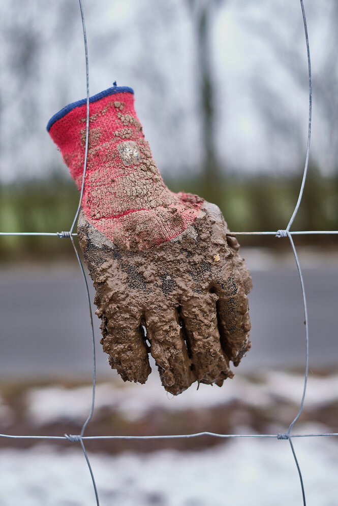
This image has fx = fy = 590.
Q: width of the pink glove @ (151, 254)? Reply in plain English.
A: 10.4 cm wide.
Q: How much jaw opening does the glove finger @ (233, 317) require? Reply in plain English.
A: It measures about 2.2 cm.
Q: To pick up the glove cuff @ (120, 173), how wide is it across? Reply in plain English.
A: Looks like 6.1 cm.
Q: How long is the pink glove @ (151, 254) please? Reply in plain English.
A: Probably 22.1 cm.
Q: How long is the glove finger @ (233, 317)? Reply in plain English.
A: About 7.0 cm.
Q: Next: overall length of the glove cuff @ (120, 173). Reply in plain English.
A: That's around 12.2 cm.
